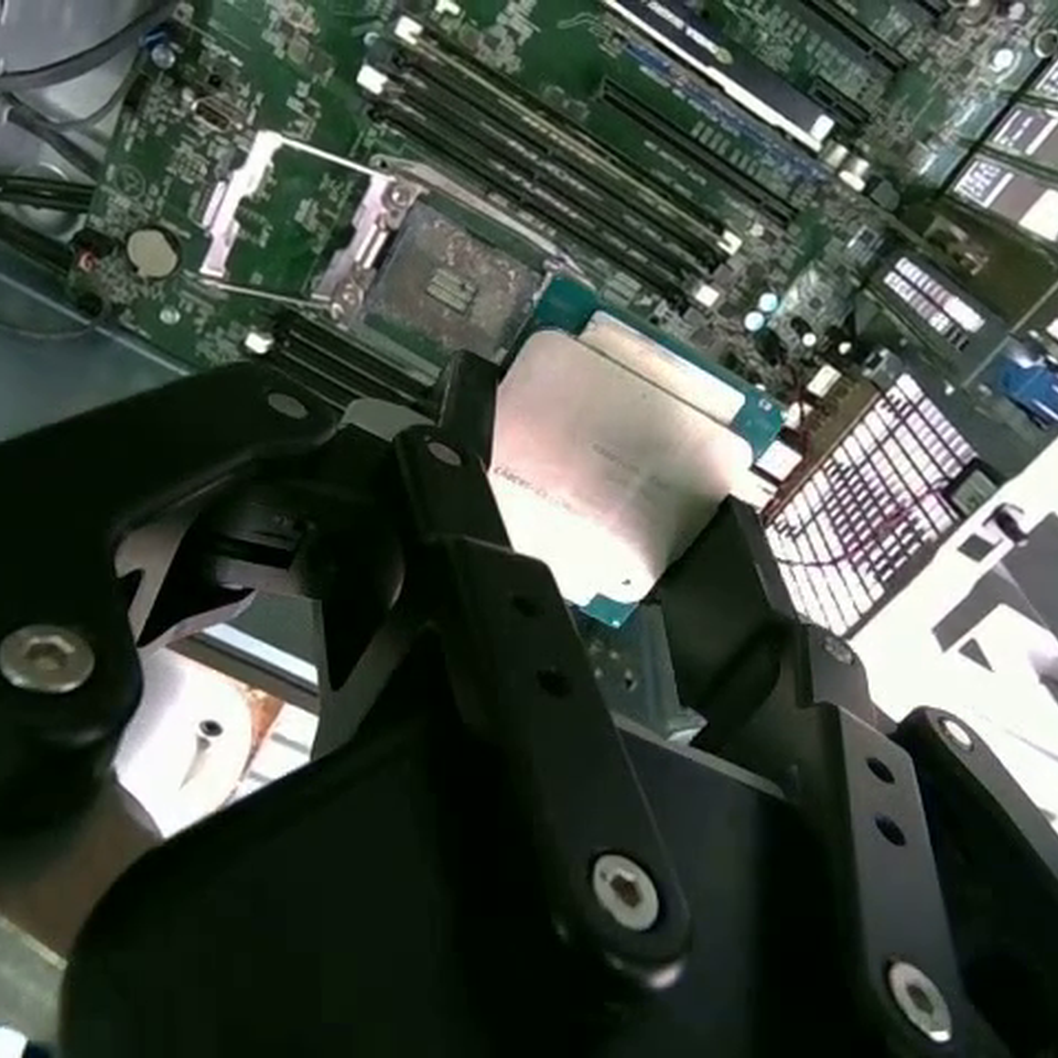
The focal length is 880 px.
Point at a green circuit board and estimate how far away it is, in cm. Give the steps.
Location: (545, 137)
Opposite edges: (98, 195), (926, 195)
Span in the image = 926 - 98 = 828 px
Physical span ≈ 33.0 cm
Distance from the camera = focal length × physical span / span in the image = 880 × 33.0 / 828 = 35.1 cm
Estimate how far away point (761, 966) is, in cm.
7.1
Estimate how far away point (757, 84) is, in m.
0.259
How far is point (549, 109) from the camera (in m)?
0.327
